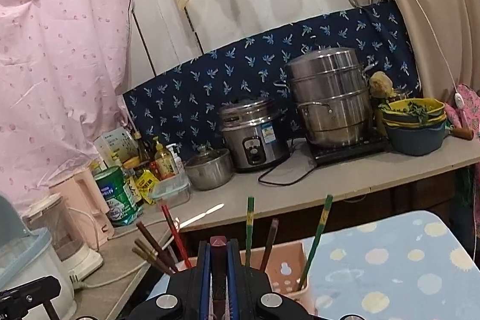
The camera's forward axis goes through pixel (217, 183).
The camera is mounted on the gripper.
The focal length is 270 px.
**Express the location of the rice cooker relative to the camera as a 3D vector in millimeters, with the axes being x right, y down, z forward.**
111, -205, 943

